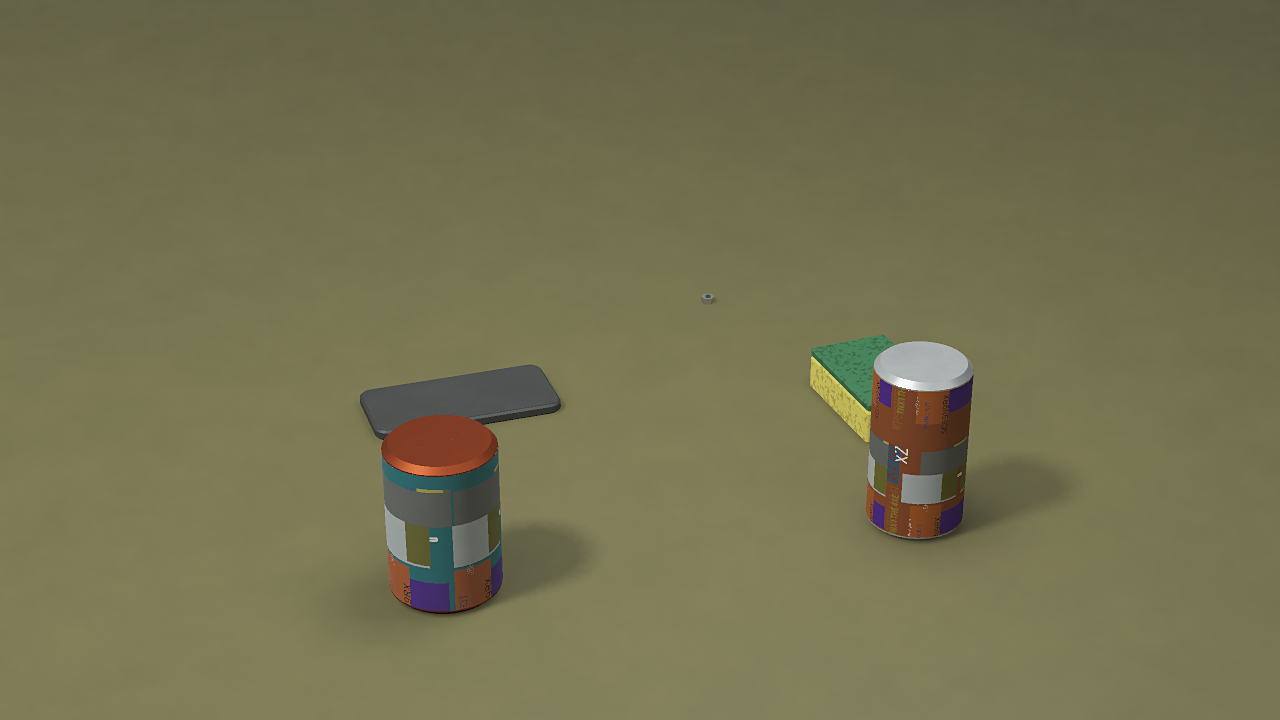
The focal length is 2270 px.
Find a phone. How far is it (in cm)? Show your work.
Position in the image: (463, 398)
Opposite edges: (366, 416), (552, 387)
Span in the image = sqrt((552 - 366)^2 + (416 - 387)^2) = 188 px
Physical span ≈ 14.2 cm
Depth = focal length * physical span / span in the image = 2270 * 14.2 / 188 = 171.5 cm
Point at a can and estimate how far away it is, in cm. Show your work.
Position in the image: (919, 440)
Opposite edges: (910, 539), (925, 342)
Span in the image = sqrt((925 - 910)^2 + (539 - 342)^2) = 198 px
Physical span ≈ 13.3 cm
Depth = focal length * physical span / span in the image = 2270 * 13.3 / 198 = 152.5 cm
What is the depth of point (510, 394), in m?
1.700
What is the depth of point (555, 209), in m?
2.017
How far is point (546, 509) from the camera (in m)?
1.572
